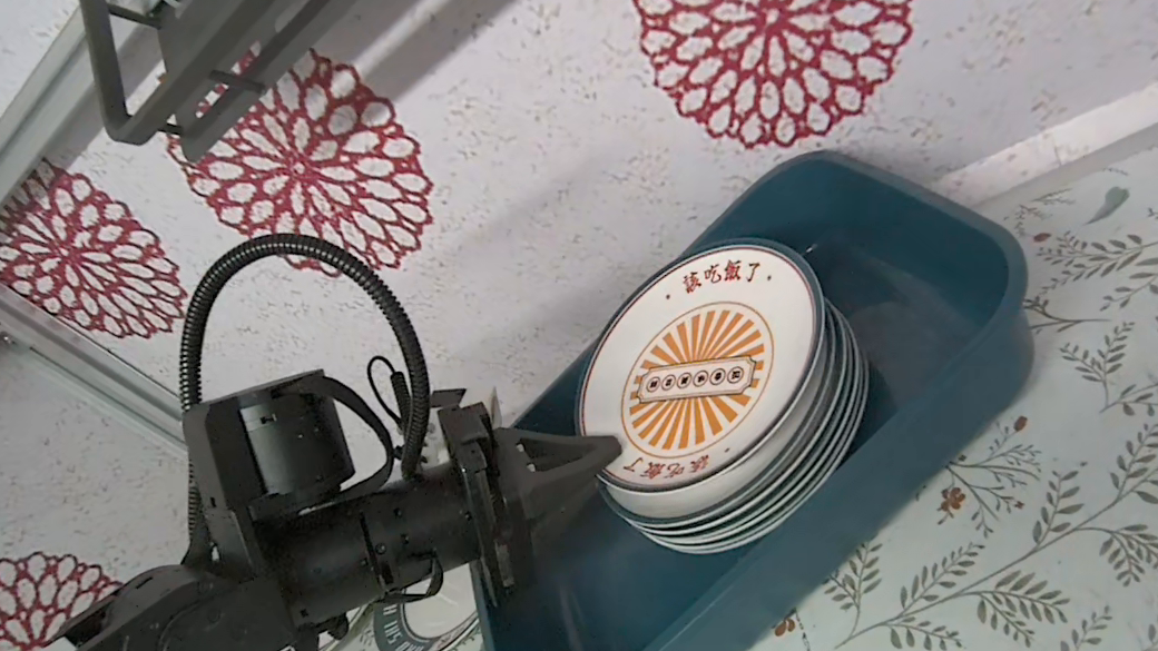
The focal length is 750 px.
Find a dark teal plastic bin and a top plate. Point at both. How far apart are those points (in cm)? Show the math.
Dark teal plastic bin: at (627, 624), depth: about 47.1 cm
Top plate: at (708, 346), depth: about 48.6 cm
Gap across the image: about 17.3 cm
Depth gap = 48.6 - 47.1 = 1.5 cm
Distance = sqrt(gap across the image^2 + depth gap^2) = sqrt(17.3^2 + 1.5^2) = 17.4 cm
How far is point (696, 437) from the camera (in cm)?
44.6
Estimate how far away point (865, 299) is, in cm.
50.3
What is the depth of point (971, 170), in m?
0.518
